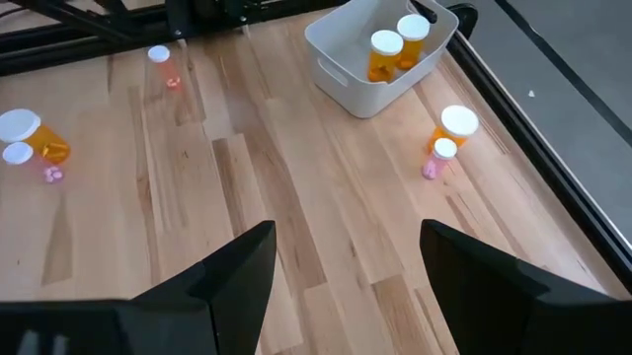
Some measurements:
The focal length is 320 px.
<question>If the gripper swept sideways toward the white cap located at x=387, y=42, which of its sides, right or left, would the gripper reach first, as seen from the camera?
A: left
B: right</question>
<answer>A</answer>
<question>Would the pink medicine bottle located at x=444, y=148 have to move rightward in the picture to reach its centre?
A: no
B: yes</question>
<answer>A</answer>
<question>Pushed sideways the long way to the frame's border, which border does the pink medicine bottle located at x=444, y=148 hit, right or left?
A: right
B: left</question>
<answer>B</answer>
<question>In a left-right flipped copy of this image, is the gripper to the left or right of the white cap located at x=387, y=42?
A: right
B: left</question>
<answer>A</answer>
